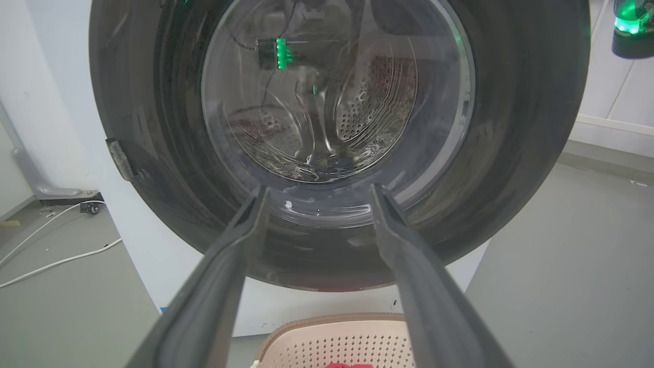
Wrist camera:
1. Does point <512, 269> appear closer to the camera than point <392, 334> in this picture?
Nope.
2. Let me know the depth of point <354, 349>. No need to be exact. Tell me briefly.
The camera is 45 cm from point <354, 349>.
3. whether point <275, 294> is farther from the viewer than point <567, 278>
Nope.
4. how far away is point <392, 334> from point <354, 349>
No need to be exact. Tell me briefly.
approx 8 cm
